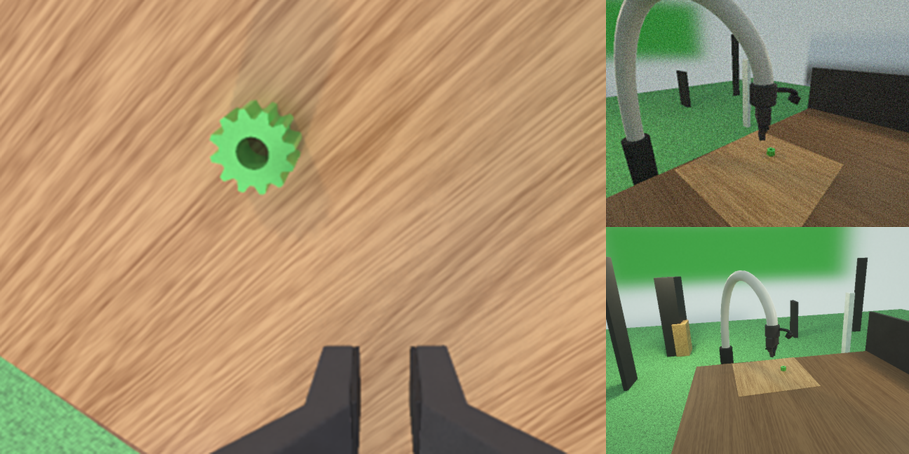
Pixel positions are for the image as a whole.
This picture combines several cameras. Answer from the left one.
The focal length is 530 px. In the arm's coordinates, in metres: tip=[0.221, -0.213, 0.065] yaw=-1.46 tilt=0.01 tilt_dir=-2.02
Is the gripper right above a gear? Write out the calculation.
Gear: at (244, 155)
Spot straight below the gripper: (379, 239)
Gap right in the picture ≈ -0.048 m
Gap up in the picture ≈ 0.038 m
Picture right, in the arm's axes = (cos(yaw), sin(yaw)) = (cos(-1.46), sin(-1.46)) = (0.111, -0.994)
Picture up, in the arm's axes = (-sin(yaw), cos(yaw)) = (0.994, 0.111)
Move = gap right · picture right + gap up · picture up = -0.048 · (0.111, -0.994) + 0.038 · (0.994, 0.111) = (0.032, 0.052) m
New position = tip + move = (0.221, -0.213) + (0.032, 0.052) = (0.253, -0.161) m
Distance to move = √(0.032² + 0.052²) = 0.061 m
Lined up (within 0.02 m)? 0.061 ≥ 0.02, so no
